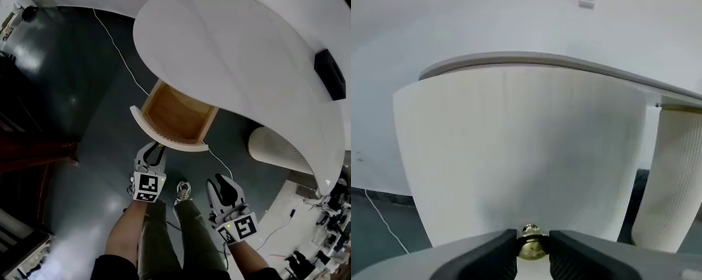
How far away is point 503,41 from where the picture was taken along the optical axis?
78.3 centimetres

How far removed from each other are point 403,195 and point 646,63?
1979 mm

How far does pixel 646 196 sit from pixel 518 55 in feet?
2.620

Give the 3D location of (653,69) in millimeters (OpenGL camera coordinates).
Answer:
(788, 474, -761)

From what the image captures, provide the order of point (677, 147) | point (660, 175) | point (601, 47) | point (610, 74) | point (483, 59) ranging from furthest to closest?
point (601, 47), point (660, 175), point (677, 147), point (610, 74), point (483, 59)

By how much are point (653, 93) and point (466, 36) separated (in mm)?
943

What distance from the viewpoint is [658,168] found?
53.6 cm

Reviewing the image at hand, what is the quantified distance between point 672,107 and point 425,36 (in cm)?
134.9

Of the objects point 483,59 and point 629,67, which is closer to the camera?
point 483,59

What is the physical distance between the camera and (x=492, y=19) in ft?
2.497

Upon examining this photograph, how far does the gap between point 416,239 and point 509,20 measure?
139.3 cm

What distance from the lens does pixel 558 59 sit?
0.223 meters

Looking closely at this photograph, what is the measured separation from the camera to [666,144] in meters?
0.499

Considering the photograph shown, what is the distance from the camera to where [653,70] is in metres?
0.762

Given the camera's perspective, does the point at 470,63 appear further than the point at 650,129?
No

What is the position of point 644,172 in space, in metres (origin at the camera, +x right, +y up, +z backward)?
(0.716, -0.181, -0.762)

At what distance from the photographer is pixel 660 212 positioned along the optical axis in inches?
19.30

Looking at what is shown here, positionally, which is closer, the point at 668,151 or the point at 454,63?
the point at 454,63

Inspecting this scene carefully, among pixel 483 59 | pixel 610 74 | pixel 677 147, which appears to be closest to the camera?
pixel 483 59

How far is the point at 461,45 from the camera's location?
794 mm

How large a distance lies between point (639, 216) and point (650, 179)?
0.210 m

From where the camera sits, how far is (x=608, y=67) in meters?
0.251

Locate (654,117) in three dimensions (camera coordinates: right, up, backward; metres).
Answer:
(0.815, 0.164, -0.798)
